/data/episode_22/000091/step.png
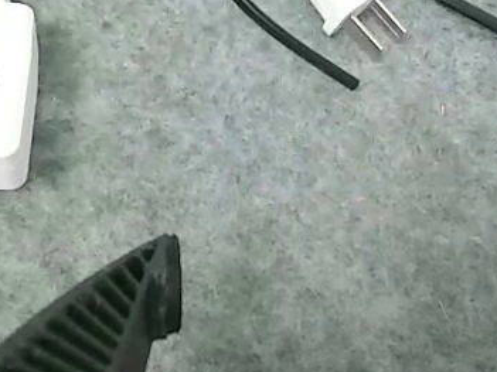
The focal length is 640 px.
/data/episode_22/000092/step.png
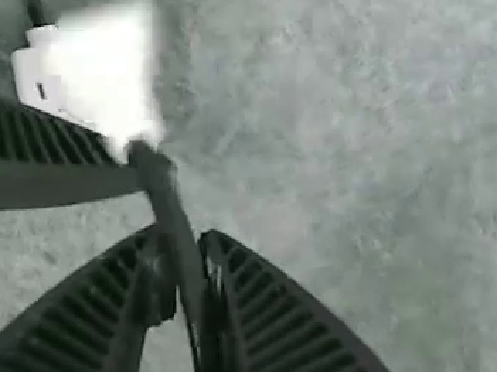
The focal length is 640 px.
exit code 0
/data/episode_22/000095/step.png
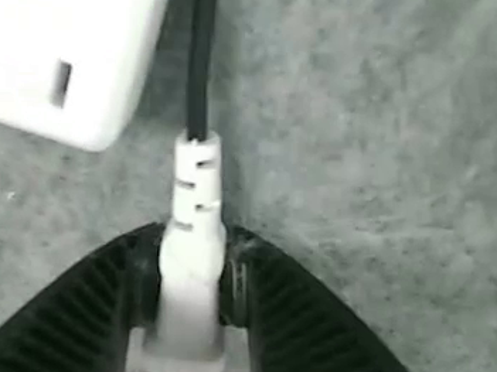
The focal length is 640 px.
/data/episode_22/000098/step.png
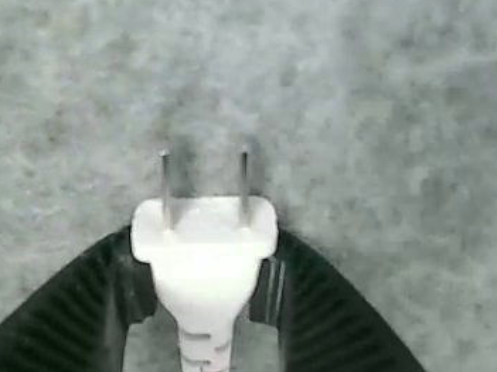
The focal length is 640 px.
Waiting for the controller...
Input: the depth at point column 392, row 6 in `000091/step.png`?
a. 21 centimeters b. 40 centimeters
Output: a
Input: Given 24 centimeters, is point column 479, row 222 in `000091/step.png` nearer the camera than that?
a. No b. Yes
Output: b
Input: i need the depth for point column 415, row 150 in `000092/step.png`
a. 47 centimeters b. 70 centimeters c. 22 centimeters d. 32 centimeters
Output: d
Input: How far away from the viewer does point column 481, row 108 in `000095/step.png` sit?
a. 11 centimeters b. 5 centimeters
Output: a
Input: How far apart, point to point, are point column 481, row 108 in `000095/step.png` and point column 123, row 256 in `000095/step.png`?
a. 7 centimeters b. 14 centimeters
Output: a
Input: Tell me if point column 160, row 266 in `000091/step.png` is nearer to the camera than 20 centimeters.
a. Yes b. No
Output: a
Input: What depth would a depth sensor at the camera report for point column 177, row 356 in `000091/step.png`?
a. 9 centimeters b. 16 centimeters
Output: b
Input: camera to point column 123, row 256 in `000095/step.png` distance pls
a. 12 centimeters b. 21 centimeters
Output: a
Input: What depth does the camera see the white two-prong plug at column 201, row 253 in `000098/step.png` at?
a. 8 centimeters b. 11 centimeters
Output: b
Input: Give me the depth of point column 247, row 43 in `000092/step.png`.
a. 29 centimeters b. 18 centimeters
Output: a
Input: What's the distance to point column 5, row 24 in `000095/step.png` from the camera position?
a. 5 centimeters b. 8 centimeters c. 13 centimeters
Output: b
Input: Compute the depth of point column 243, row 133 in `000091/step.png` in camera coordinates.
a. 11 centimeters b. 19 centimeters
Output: b
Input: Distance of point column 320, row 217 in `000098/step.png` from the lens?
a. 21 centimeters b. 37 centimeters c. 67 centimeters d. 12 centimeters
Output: d
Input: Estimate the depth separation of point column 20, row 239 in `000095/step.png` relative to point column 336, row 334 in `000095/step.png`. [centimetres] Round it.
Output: 3 centimeters
